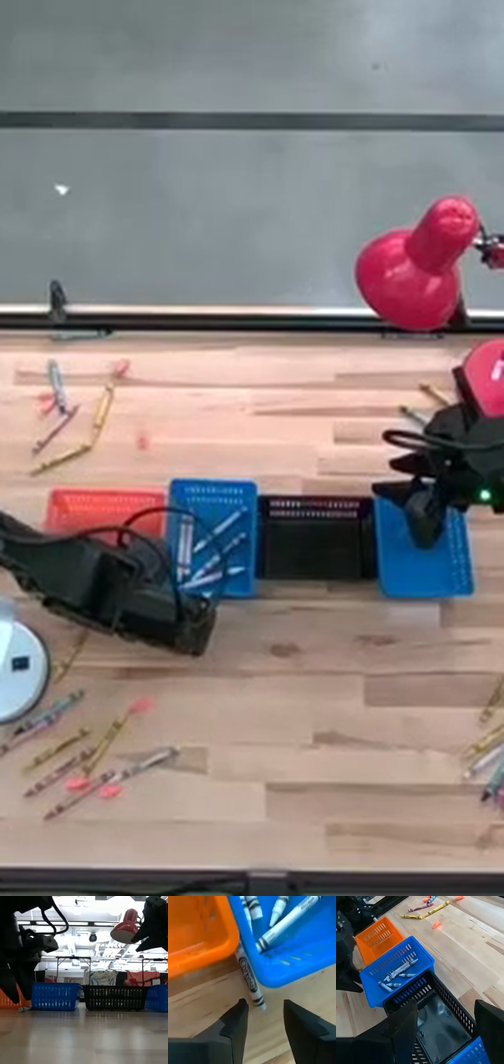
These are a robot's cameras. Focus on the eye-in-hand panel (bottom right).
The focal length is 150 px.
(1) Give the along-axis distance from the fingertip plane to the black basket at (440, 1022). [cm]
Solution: Approx. 14.4 cm.
